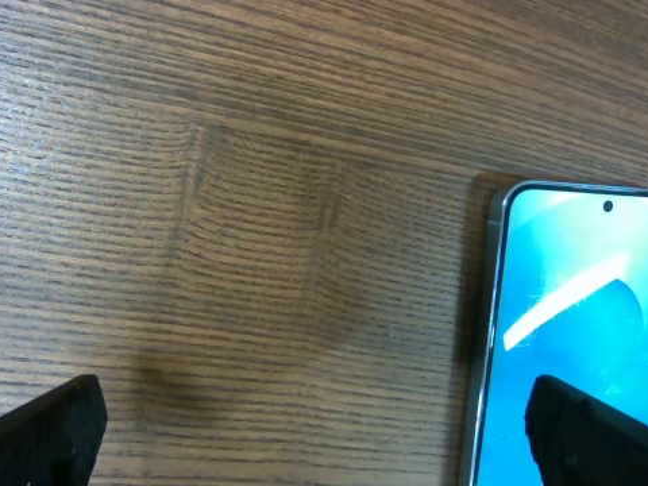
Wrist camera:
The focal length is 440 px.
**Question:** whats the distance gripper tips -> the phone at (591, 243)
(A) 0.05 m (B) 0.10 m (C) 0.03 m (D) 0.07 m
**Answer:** (B) 0.10 m

